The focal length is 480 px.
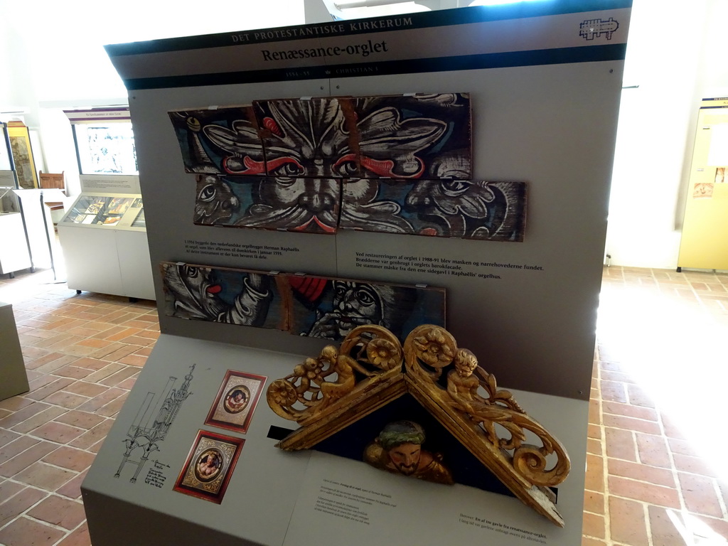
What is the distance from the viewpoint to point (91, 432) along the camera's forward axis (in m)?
3.02

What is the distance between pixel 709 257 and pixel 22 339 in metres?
7.89

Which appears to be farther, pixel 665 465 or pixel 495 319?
pixel 665 465

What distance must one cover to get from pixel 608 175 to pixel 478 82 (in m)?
0.40

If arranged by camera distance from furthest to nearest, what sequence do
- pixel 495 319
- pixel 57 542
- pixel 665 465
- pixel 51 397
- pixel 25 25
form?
1. pixel 25 25
2. pixel 51 397
3. pixel 665 465
4. pixel 57 542
5. pixel 495 319

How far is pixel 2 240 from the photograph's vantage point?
6.24 meters

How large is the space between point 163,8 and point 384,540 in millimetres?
8723

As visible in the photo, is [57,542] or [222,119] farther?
[57,542]

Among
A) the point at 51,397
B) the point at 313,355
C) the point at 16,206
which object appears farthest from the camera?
the point at 16,206

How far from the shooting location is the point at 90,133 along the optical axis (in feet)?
19.2

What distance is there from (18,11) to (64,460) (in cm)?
1101

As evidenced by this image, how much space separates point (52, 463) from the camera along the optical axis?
2.74 m

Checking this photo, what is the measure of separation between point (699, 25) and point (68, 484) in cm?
798

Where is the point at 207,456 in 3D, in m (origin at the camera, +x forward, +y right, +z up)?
(1.55, -0.50, -0.59)

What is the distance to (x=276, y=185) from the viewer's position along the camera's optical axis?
5.11ft

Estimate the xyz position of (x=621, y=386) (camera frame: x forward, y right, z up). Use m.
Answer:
(3.54, 1.88, -0.83)

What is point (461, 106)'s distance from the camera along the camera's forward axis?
123cm

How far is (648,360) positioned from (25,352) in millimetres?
5220

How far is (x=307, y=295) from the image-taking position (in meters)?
1.56

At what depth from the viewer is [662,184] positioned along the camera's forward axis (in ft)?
21.4

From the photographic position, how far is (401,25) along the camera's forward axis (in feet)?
4.01

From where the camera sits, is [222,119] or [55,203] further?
[55,203]

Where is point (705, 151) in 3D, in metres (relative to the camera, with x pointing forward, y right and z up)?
(6.07, 4.27, 1.52)
